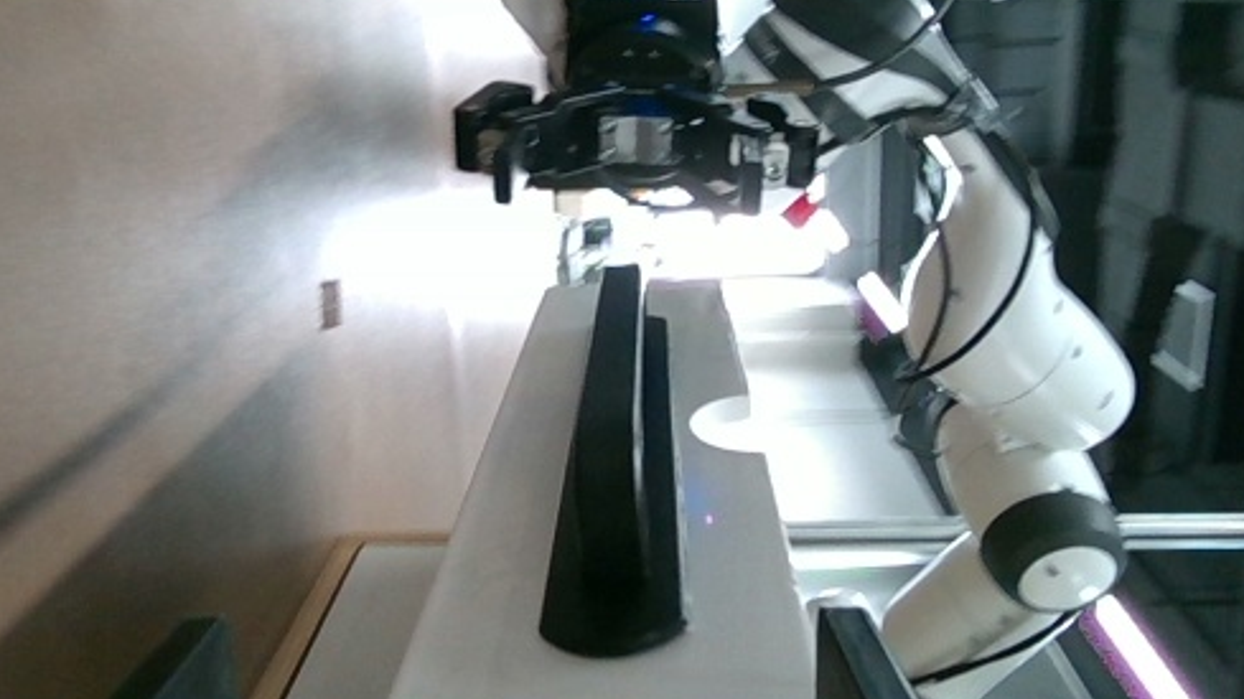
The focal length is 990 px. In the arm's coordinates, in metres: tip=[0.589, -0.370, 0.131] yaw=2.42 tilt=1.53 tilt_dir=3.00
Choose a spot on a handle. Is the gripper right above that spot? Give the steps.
Handle: pixel (611, 448)
Going straight down, the gripper lands: left of the image
Gap right in the image ≈ 0.062 m
Gap up in the image ≈ 0.049 m
Image right, in the arm's axes = (cos(yaw), sin(yaw)) = (cos(2.42), sin(2.42)) = (-0.751, 0.661)
Image up, in the arm's axes = (-sin(yaw), cos(yaw)) = (-0.661, -0.751)
Move = gap right × image right + gap up × image up = 0.062 × (-0.751, 0.661) + 0.049 × (-0.661, -0.751) = (-0.079, 0.004) m
Target = tip + move = (0.589, -0.370) + (-0.079, 0.004) = (0.510, -0.366) m
Length of the move = √((-0.079)² + 0.004²) = 0.079 m
Lined up (within 0.02 m)? 0.079 ≥ 0.02, so no
